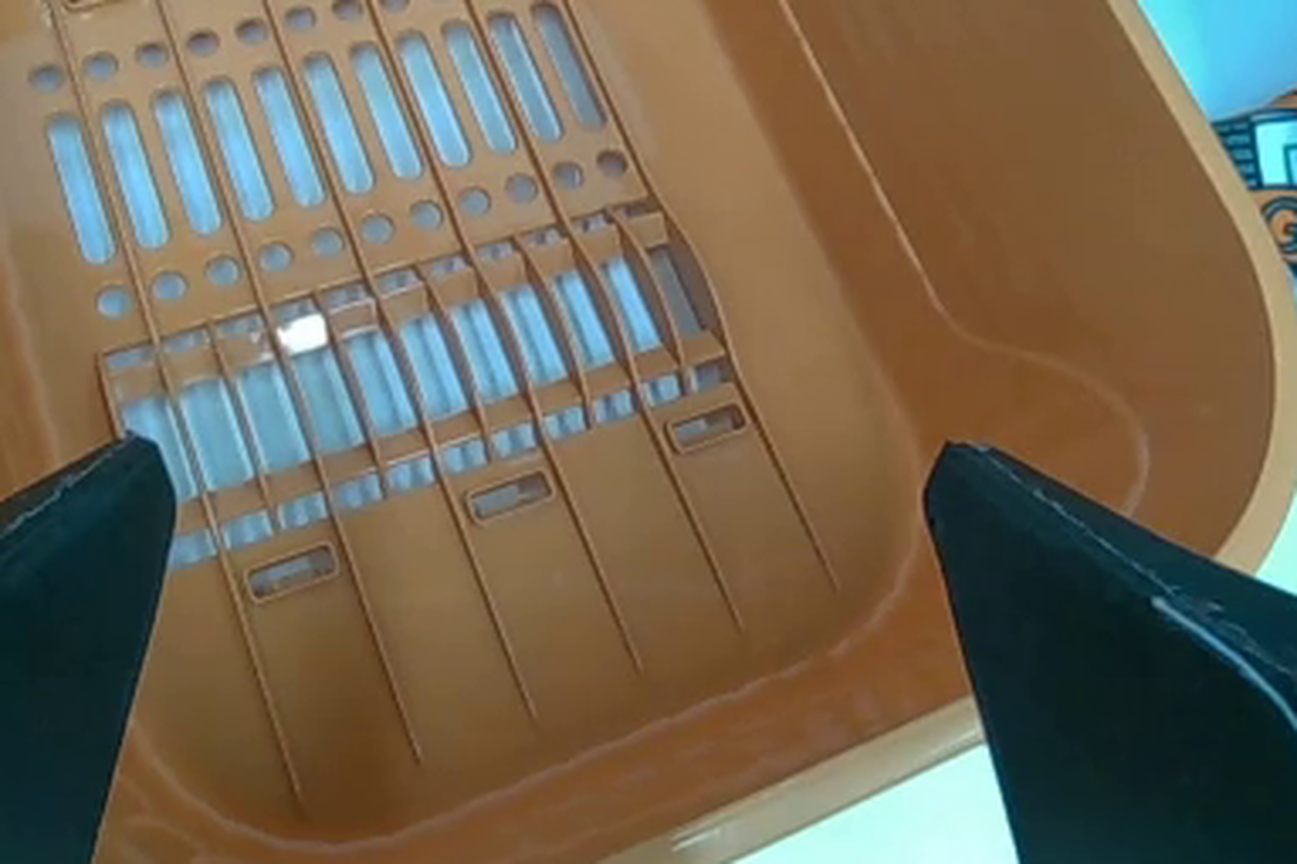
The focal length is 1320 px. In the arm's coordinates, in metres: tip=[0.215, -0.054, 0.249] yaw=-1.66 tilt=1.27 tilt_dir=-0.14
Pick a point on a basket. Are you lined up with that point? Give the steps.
Basket: pixel (1014, 164)
Spot straight below the gripper: (417, 703)
Error right in the picture ≈ 0.136 m
Error up in the picture ≈ 0.126 m
Picture right, in the arm's axes = (cos(yaw), sin(yaw)) = (cos(-1.66), sin(-1.66)) = (-0.089, -0.996)
Picture up, in the arm's axes = (-sin(yaw), cos(yaw)) = (0.996, -0.089)
Move = error right × picture right + error up × picture up = 0.136 × (-0.089, -0.996) + 0.126 × (0.996, -0.089) = (0.113, -0.147) m
Goal = tip + move = (0.215, -0.054) + (0.113, -0.147) = (0.328, -0.201) m
Length of the move = √(0.113² + (-0.147)²) = 0.185 m
Lined up (within 0.02 m)? 0.185 ≥ 0.02, so no
